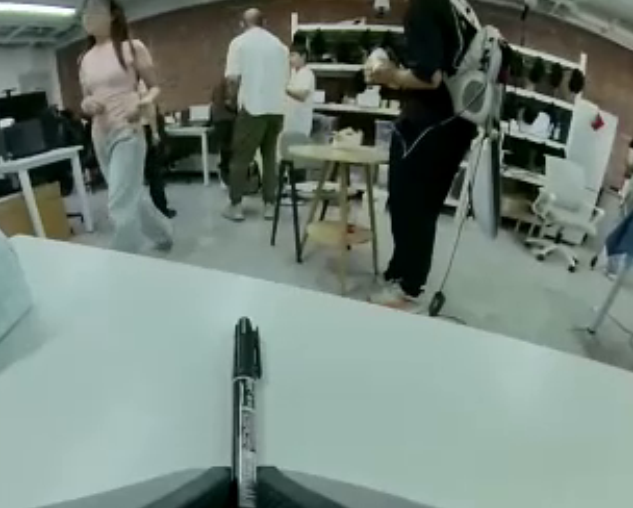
Estimate the camera's range to the pen at column 246, row 386. Measure in m. Tell me briefly.
The pen at column 246, row 386 sits about 0.13 m away.

Which one is closer to the lens, the spot at pixel column 446, row 307 or the spot at pixel column 173, row 180, in this image? Tell me briefly.
The spot at pixel column 446, row 307 is the nearer one.

the spot at pixel column 19, row 382 or the spot at pixel column 207, row 202 nearer to camera
Tell me briefly.
I'd say the spot at pixel column 19, row 382.

What distance separates the spot at pixel column 509, row 265 from the camera, in m? Tell me briefly.
Roughly 2.48 m from the viewpoint.

Who's farther from the camera here, the spot at pixel column 73, row 219 or the spot at pixel column 188, row 178? Tell me briefly.
The spot at pixel column 188, row 178.

